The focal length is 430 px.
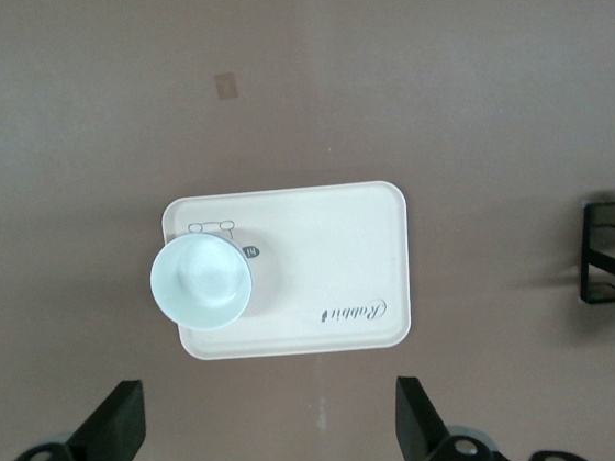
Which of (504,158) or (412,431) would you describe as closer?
(412,431)

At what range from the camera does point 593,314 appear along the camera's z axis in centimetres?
56.7

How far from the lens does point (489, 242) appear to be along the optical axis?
1.793 feet

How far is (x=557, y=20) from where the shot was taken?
1.608 ft

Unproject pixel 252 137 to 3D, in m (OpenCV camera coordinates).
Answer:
(-0.068, -0.114, 0.519)

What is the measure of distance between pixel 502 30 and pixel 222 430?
24.97 inches

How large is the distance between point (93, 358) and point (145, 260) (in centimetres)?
16.4

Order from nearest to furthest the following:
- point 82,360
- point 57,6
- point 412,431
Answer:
point 412,431 → point 57,6 → point 82,360

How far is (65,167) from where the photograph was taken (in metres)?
0.527

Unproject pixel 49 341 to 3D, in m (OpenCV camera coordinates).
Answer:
(-0.355, 0.154, 0.577)

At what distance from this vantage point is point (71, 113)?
513mm

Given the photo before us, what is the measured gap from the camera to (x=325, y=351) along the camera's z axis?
578 millimetres

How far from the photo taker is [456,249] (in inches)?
21.61

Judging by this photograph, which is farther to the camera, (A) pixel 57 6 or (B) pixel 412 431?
(A) pixel 57 6

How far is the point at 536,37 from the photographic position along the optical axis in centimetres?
49.4

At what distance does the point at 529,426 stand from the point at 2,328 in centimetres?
74.4

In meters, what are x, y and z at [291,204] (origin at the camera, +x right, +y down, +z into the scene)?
(-0.020, -0.033, 0.534)

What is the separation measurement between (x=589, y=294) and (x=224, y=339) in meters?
0.480

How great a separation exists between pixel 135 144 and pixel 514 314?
0.535 meters

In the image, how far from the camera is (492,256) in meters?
0.550

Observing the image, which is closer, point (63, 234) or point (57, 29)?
point (57, 29)

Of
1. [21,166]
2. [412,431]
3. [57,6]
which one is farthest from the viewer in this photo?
[21,166]

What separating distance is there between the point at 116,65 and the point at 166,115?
0.270 feet
